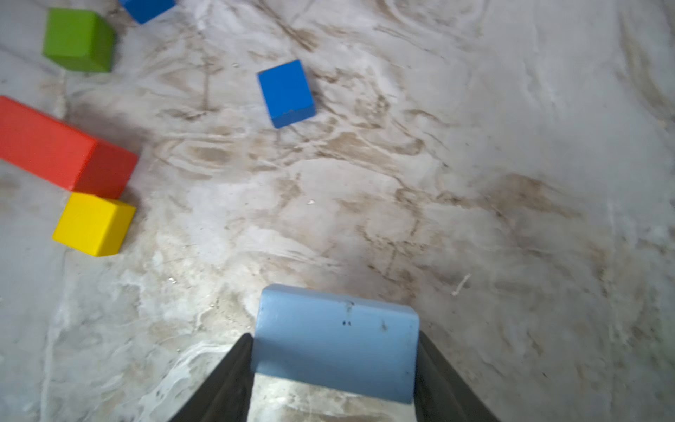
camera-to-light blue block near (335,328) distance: 8.7cm
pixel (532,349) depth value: 15.3cm
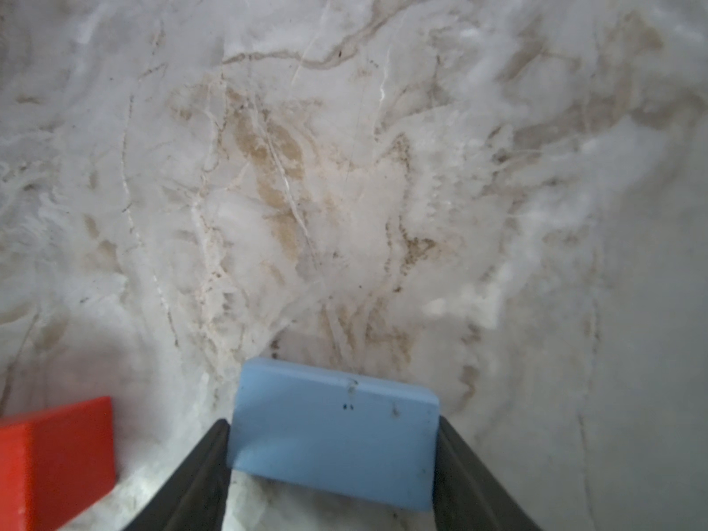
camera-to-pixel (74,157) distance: 11.5cm
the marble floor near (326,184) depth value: 11.5cm
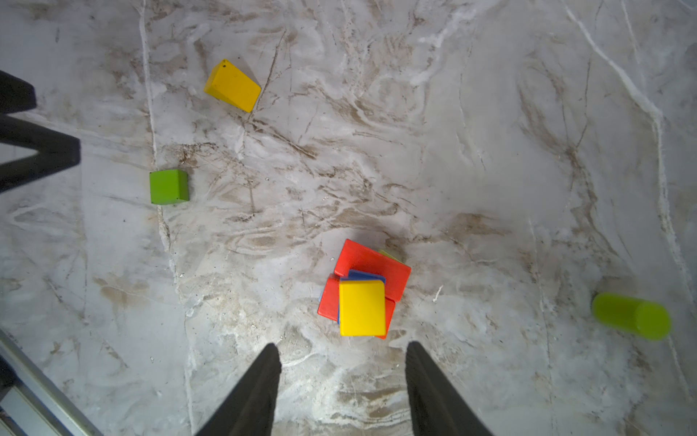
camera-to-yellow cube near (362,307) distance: 15.6cm
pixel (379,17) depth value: 27.0cm
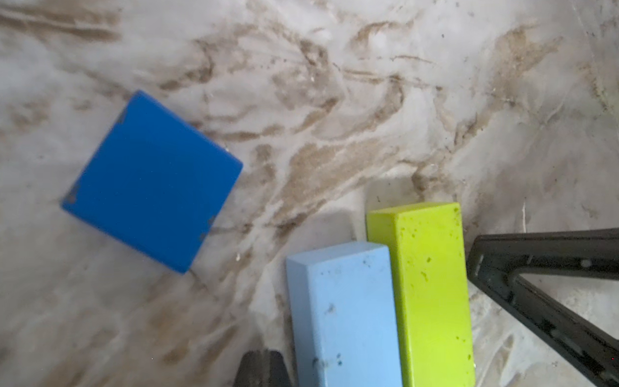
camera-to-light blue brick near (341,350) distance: 9.8cm
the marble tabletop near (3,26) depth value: 6.8cm
